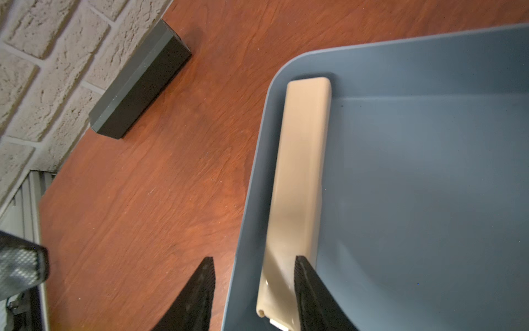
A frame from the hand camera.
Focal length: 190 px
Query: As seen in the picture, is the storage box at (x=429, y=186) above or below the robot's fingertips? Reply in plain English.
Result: The storage box at (x=429, y=186) appears above the robot's fingertips in the picture.
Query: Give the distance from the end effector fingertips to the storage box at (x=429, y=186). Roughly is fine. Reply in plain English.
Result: Measured at the fingertips, my distance to the storage box at (x=429, y=186) is 0.11m.
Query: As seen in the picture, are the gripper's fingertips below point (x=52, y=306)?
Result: No.
